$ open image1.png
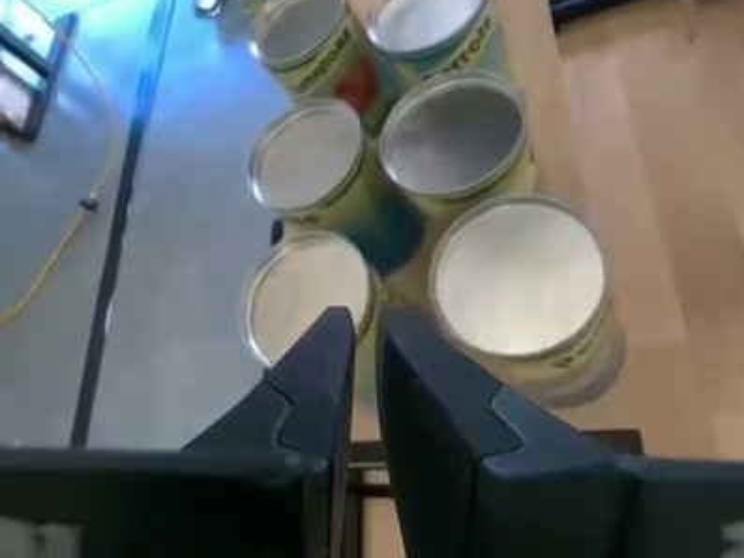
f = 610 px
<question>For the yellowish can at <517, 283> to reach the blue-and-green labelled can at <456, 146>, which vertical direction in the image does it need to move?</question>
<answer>Up.</answer>
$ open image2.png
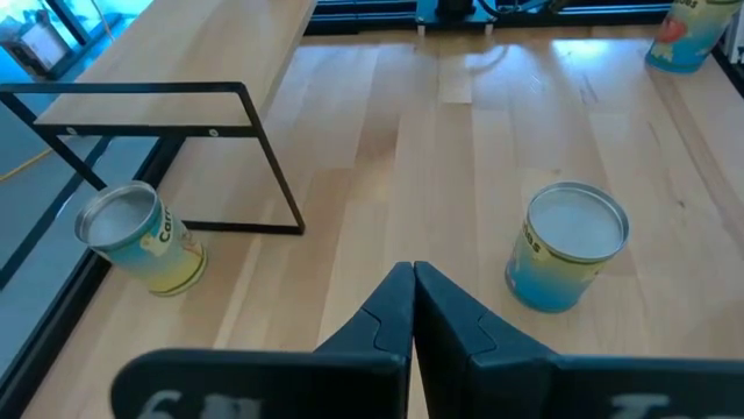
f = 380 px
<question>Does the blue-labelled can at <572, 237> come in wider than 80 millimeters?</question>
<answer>No.</answer>
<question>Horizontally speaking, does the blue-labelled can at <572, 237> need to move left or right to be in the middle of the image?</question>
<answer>Left.</answer>
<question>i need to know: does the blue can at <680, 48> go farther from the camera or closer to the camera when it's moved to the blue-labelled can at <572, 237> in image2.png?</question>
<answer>Closer.</answer>
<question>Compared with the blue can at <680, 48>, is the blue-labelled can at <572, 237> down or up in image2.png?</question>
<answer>Down.</answer>
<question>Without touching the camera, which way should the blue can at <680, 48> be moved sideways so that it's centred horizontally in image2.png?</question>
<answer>Left.</answer>
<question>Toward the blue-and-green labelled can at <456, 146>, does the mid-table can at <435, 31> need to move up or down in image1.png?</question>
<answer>Down.</answer>
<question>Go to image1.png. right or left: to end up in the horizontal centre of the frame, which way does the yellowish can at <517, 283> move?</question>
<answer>Left.</answer>
